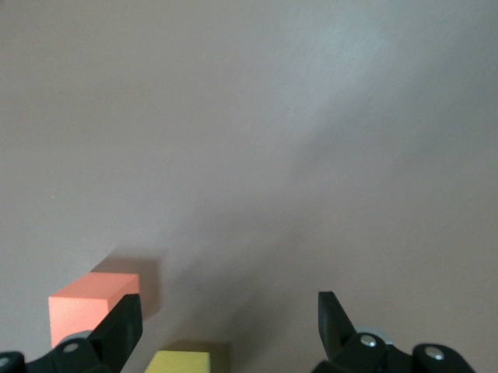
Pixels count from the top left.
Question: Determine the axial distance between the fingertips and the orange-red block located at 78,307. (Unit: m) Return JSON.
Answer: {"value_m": 0.110}

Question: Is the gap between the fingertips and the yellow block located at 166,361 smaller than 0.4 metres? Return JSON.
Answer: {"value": true}

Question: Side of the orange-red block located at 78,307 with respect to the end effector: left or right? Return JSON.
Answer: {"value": "left"}

